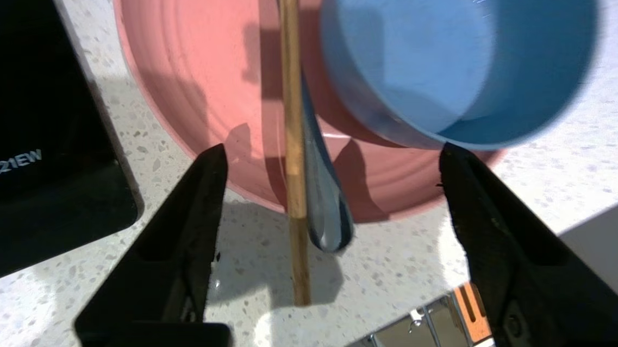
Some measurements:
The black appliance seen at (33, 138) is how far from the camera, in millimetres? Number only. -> 147
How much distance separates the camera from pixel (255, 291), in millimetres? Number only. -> 172
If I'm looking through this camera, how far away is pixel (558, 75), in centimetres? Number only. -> 15.8
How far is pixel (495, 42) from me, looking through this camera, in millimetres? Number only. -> 185
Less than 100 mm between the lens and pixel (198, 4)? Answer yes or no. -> no
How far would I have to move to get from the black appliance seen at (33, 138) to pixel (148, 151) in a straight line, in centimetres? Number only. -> 4.6
